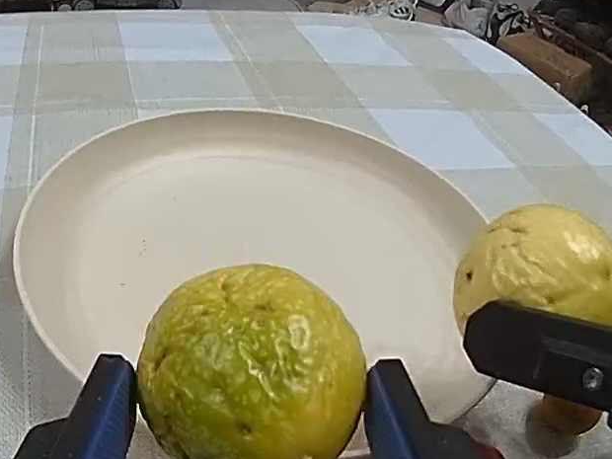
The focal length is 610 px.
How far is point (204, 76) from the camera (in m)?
0.40
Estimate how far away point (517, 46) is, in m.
1.43
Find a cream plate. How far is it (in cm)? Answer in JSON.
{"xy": [157, 202], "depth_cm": 27.2}
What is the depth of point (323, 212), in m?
0.28
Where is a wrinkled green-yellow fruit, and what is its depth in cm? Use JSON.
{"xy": [251, 362], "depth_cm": 10.5}
